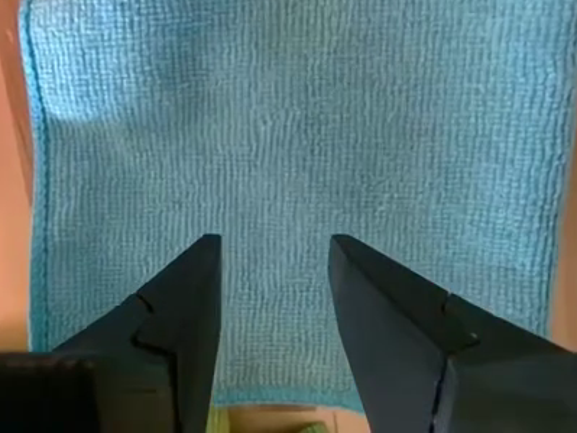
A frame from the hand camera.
<question>The towel near (x=310, y=116) is how far from the camera?</question>
<answer>Roughly 13.3 centimetres.</answer>
<question>What's the lateral misalignment of the towel near (x=310, y=116) relative to the jaws?</question>
<answer>It comes to 0.9 centimetres right.</answer>
<question>Based on the wrist camera, what up or down move of the end effector aligns it with the towel near (x=310, y=116)?</question>
<answer>Roughly 2.6 centimetres up.</answer>
